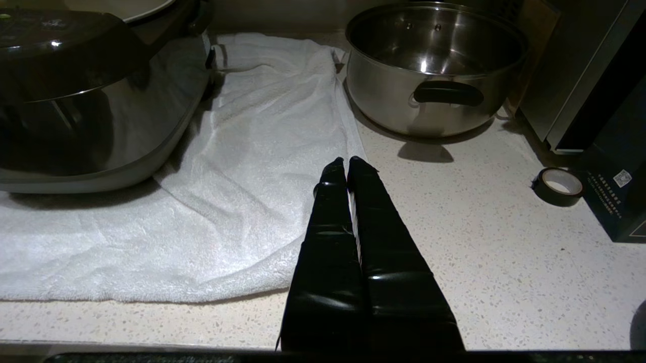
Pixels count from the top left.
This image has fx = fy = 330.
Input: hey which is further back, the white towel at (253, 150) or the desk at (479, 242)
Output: white towel
